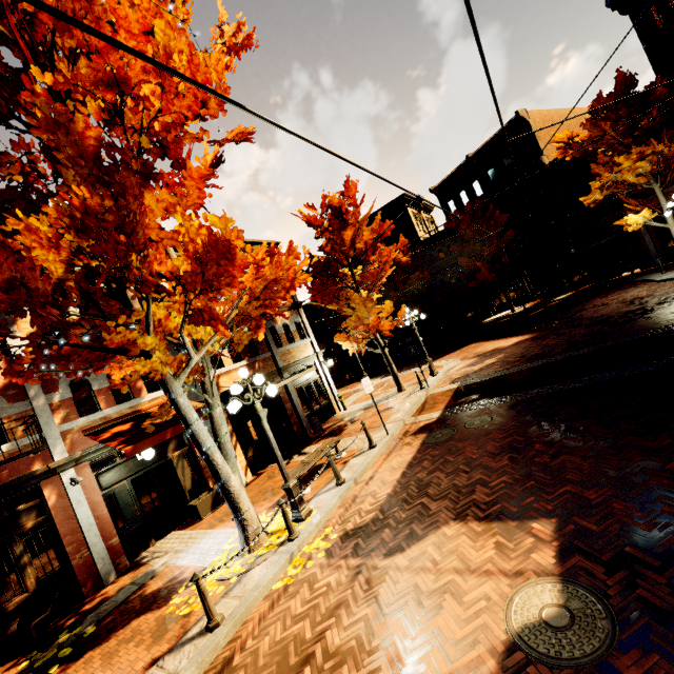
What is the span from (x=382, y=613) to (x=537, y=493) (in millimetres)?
3055

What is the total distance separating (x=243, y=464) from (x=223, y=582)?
613cm

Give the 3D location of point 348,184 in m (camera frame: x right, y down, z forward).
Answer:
(0.45, -6.21, 13.74)

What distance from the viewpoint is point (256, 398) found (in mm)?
7695

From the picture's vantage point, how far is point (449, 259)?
3350cm

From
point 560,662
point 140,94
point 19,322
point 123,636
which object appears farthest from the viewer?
point 19,322

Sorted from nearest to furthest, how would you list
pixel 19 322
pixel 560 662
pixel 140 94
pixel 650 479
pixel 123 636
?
1. pixel 560 662
2. pixel 650 479
3. pixel 140 94
4. pixel 123 636
5. pixel 19 322

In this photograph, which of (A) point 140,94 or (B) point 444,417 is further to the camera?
(B) point 444,417

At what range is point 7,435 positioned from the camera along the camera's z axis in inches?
325

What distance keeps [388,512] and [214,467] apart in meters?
3.69

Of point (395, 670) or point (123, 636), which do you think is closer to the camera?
point (395, 670)

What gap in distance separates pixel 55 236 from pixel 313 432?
12.0 meters

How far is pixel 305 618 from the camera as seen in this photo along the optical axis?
490 cm

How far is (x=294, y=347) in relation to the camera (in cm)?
1681

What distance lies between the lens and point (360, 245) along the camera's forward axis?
50.2 feet

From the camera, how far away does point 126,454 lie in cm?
834

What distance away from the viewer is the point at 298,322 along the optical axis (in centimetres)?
1791

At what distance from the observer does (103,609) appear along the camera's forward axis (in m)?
7.38

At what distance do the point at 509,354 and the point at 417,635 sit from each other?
13.7m

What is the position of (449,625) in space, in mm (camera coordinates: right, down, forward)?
(1297, 3330, 3896)

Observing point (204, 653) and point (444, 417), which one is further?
point (444, 417)

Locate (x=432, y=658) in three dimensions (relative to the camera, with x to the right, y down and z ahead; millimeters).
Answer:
(1021, 3446, 3609)

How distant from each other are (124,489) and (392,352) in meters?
31.9
